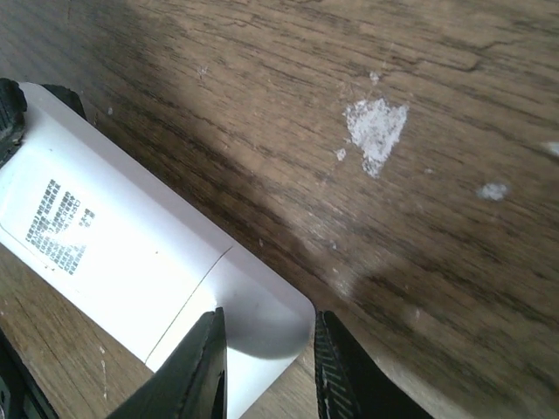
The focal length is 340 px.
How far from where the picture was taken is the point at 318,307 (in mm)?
109

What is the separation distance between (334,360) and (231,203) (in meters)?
0.070

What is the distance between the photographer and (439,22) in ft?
0.263

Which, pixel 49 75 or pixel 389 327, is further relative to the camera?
pixel 49 75

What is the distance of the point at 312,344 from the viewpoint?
0.111m

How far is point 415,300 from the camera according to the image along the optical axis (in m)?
0.092

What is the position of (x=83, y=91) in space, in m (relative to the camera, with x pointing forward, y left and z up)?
(0.164, 0.094, 0.057)

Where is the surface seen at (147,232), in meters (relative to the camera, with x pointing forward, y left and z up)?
(0.099, 0.038, -0.007)

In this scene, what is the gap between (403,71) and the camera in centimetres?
8.6

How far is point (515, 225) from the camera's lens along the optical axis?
0.254ft

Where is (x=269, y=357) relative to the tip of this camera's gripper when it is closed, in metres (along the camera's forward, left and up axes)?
(0.005, 0.004, -0.009)

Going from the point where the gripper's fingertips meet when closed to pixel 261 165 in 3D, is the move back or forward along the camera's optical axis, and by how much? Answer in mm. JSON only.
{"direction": "forward", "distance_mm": 18}

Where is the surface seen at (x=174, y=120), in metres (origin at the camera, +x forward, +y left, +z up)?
(0.133, 0.040, 0.035)

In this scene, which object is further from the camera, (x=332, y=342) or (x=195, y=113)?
(x=195, y=113)

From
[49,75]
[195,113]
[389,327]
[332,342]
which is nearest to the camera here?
[332,342]

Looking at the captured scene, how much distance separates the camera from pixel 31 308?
233 millimetres

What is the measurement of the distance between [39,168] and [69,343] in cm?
15.2

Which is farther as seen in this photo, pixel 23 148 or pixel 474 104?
pixel 23 148

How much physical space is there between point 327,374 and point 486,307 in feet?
0.140

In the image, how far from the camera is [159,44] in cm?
13.1

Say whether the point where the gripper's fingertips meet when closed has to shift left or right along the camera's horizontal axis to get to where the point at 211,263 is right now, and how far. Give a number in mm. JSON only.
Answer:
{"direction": "left", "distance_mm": 21}

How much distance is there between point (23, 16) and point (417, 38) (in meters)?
0.212

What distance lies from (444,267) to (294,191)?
4.7 cm

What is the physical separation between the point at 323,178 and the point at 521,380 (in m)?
0.070

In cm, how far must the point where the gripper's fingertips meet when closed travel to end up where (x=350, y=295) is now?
2.3

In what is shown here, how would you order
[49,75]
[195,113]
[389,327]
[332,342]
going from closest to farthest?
[332,342] < [389,327] < [195,113] < [49,75]

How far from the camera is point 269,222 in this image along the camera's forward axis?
11.5cm
